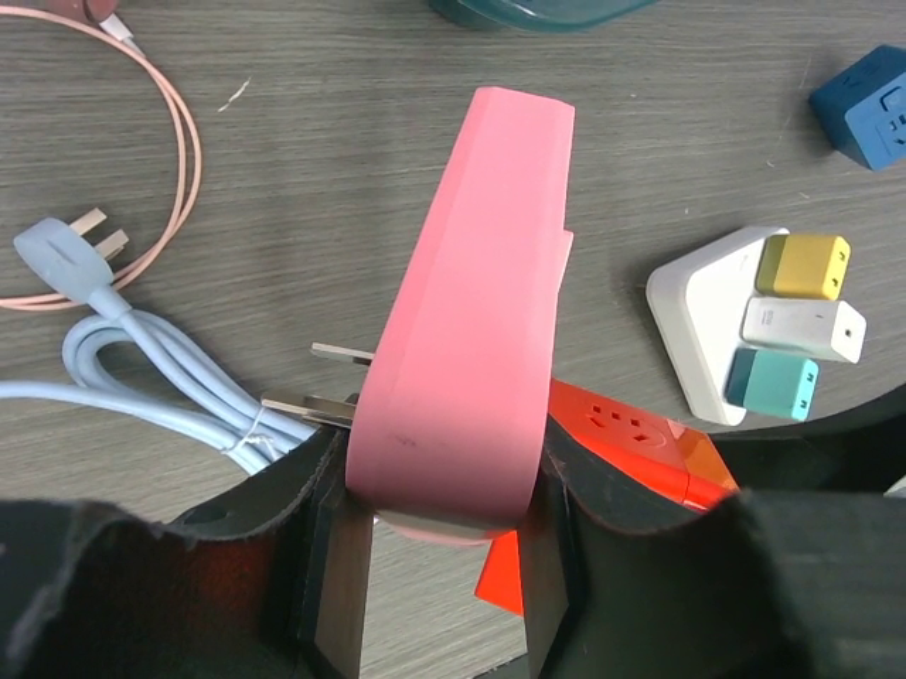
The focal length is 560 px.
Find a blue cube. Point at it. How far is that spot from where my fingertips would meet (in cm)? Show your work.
Where the fingertips would meet: pixel (442, 410), depth ≈ 14.9 cm
Blue cube: pixel (859, 106), depth ≈ 39.6 cm
Ahead = object depth - fingertip depth = 39.6 - 14.9 = 24.7 cm
Right of the fingertips ≈ 29.6 cm
Down from the fingertips ≈ -18.8 cm
Total distance = √(ahead² + right² + down²) = √(24.7² + 29.6² + (-18.8)²) = 42.9 cm
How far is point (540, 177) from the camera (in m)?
0.139
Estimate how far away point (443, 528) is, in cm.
10.4
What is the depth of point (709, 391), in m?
0.387
